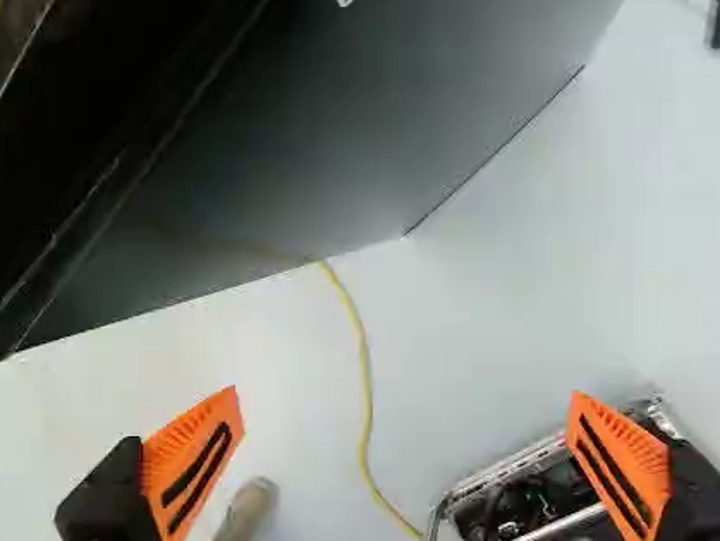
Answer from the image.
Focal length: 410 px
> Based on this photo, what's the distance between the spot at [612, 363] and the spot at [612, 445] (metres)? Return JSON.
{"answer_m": 0.808}
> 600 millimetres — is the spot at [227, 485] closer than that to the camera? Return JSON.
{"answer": false}
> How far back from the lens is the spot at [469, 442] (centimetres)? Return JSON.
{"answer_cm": 91.7}
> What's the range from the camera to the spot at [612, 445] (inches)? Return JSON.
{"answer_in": 5.1}
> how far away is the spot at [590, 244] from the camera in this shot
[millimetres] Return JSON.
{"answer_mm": 782}
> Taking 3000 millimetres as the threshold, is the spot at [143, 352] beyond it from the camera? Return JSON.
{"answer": false}
